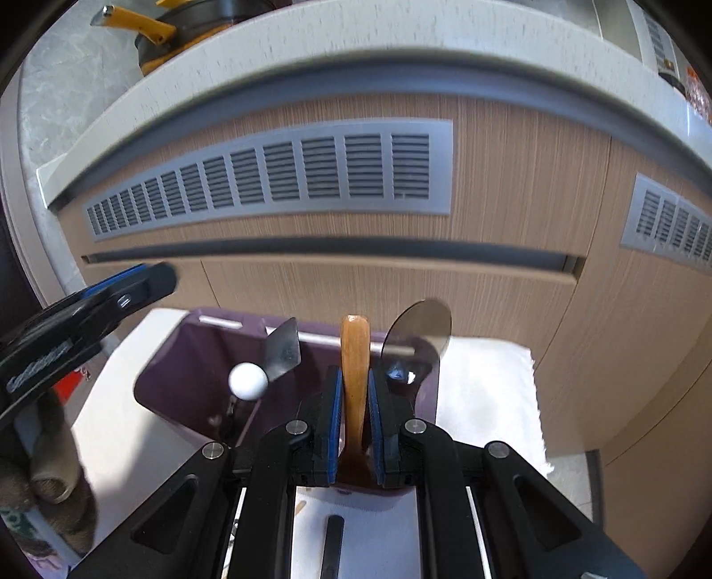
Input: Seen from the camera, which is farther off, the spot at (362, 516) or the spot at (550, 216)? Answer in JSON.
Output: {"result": "spot at (550, 216)"}
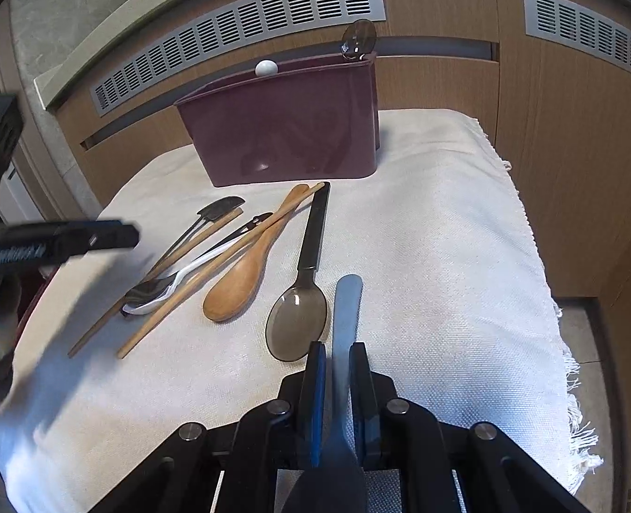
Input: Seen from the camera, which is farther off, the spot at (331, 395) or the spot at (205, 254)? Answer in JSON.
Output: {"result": "spot at (205, 254)"}
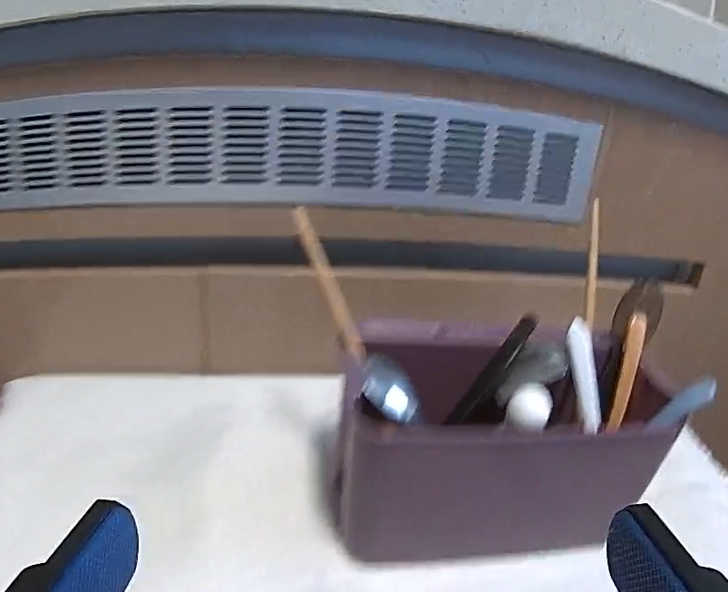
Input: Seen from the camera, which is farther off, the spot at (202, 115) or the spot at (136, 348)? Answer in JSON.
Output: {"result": "spot at (136, 348)"}
